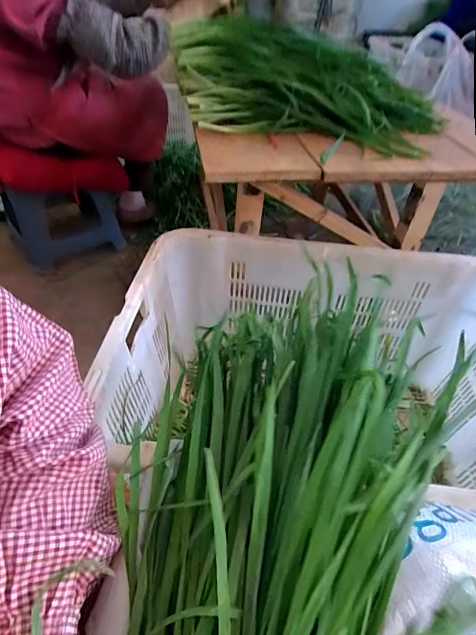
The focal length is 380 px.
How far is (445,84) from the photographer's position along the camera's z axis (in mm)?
952

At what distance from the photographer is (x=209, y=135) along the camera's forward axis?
0.665 metres

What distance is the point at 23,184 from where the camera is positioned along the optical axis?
1.046 metres

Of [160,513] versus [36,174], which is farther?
[36,174]

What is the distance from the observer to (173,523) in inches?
10.64

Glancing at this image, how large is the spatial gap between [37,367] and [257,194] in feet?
1.985

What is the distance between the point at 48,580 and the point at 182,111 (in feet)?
4.935

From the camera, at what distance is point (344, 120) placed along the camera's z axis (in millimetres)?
679

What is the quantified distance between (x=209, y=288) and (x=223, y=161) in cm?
26.6

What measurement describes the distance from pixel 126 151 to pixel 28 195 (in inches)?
12.54

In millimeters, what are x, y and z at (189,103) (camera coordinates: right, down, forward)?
(-92, -403, 711)

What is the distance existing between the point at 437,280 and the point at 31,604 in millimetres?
732

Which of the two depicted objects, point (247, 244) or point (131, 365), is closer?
point (131, 365)

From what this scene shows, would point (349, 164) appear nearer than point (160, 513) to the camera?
No

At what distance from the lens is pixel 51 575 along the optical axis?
0.216m

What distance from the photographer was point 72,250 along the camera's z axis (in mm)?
1273

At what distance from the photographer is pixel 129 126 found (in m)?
0.906

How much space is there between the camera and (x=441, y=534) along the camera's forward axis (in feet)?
0.929

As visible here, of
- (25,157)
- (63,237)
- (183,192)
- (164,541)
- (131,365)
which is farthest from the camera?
(183,192)

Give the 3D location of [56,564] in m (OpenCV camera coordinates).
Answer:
(-0.106, 0.144, 0.219)

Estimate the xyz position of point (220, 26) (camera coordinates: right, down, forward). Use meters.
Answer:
(-0.031, -0.529, 0.684)

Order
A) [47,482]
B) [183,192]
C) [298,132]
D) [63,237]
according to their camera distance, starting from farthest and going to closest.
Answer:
[183,192] > [63,237] > [298,132] > [47,482]

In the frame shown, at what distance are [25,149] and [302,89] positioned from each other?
765 millimetres
